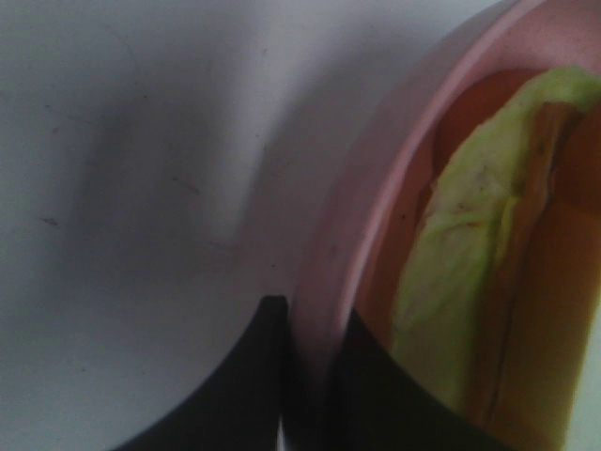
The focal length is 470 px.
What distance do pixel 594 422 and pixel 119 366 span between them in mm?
140

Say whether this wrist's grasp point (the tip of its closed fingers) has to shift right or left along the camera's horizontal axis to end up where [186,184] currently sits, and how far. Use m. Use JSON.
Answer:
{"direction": "left", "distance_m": 0.039}

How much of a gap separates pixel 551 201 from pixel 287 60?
0.337ft

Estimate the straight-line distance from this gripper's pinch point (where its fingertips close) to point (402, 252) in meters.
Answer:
0.033

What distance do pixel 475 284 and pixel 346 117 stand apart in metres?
0.094

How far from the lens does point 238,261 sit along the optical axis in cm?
17.5

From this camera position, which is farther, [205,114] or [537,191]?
[205,114]

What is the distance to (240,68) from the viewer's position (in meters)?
0.164

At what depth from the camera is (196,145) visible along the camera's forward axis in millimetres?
159

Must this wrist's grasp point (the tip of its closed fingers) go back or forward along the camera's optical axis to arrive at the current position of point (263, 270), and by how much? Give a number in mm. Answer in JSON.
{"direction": "forward", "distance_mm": 61}

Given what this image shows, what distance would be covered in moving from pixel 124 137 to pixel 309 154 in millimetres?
72

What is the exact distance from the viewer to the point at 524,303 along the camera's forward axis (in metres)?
0.122

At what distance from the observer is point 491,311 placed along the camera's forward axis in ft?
0.419

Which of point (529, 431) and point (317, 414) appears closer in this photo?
point (317, 414)

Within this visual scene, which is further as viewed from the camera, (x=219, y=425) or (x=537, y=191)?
(x=537, y=191)

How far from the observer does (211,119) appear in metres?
0.161

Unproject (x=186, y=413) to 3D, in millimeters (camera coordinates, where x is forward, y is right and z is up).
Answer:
(68, -16, -30)

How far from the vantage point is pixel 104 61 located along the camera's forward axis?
0.454 ft

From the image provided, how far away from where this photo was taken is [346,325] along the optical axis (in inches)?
3.76

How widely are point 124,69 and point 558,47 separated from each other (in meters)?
0.126

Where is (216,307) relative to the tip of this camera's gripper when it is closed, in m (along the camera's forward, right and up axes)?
(0.052, -0.031, -0.006)

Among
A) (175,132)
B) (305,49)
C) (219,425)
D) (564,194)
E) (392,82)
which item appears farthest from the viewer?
(392,82)

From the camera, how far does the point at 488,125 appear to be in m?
0.121

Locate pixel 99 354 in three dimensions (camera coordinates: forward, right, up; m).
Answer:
(0.151, -0.064, -0.047)

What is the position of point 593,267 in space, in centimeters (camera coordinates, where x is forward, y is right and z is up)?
(11.4, 7.0, -1.4)

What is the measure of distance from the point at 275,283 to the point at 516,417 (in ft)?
0.311

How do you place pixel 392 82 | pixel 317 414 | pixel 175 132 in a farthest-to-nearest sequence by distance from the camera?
pixel 392 82
pixel 175 132
pixel 317 414
